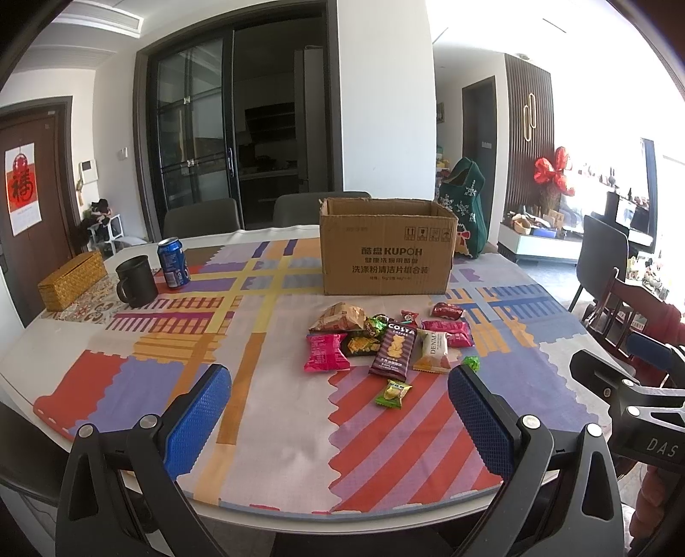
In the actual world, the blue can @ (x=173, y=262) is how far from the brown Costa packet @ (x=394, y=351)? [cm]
Close to 49.3 cm.
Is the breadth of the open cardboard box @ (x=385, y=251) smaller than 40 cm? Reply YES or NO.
YES.
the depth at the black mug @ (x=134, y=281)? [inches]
Maybe 17.4 in.
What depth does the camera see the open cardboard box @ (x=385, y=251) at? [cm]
The open cardboard box @ (x=385, y=251) sits about 42.9 cm away.
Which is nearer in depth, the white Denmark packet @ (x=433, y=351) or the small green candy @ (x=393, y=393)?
The small green candy is closest.
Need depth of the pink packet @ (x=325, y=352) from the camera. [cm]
I'd say 31.6 cm.
